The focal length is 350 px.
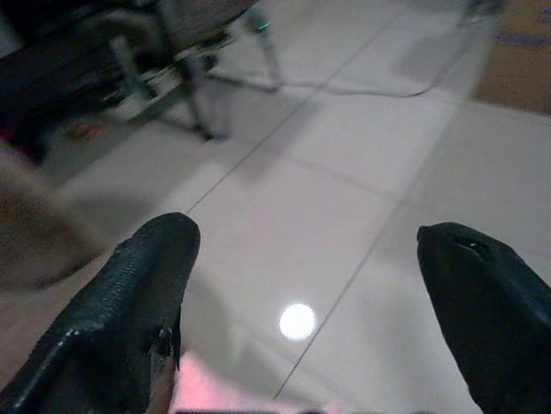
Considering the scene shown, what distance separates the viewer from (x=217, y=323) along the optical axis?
0.866 metres

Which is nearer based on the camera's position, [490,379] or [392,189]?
[490,379]

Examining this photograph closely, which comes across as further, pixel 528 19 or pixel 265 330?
pixel 528 19

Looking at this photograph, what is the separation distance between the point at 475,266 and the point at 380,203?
3.197ft

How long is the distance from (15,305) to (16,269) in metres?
0.068

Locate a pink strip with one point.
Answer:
[224,392]

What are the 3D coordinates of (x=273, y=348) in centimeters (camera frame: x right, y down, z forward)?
(-1.2, 32.7, 81.3)

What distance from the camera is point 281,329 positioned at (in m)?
0.836

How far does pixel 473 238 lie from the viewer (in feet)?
0.262

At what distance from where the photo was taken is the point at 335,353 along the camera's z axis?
786 mm

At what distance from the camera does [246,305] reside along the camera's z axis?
2.903ft

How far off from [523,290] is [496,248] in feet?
0.040

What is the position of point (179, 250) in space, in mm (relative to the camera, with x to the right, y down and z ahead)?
(-24, 10, 84)

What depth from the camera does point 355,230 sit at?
972 millimetres

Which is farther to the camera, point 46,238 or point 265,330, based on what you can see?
point 265,330

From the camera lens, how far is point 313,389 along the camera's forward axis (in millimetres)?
748

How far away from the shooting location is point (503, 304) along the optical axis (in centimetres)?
6.6

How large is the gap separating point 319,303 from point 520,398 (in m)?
0.825
